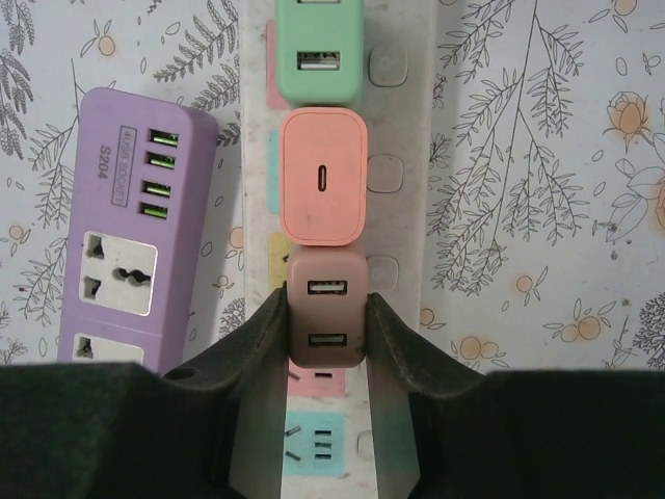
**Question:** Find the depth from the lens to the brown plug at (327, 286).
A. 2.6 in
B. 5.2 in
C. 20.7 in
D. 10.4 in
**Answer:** B. 5.2 in

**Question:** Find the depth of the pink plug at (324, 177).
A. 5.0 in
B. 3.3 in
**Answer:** A. 5.0 in

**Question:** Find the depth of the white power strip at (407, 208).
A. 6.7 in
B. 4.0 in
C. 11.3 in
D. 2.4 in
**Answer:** A. 6.7 in

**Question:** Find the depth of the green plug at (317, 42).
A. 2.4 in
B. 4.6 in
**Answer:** B. 4.6 in

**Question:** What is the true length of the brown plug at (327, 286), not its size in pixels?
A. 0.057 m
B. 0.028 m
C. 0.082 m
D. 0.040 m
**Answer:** D. 0.040 m

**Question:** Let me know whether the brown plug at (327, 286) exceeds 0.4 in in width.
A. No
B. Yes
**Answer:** B. Yes

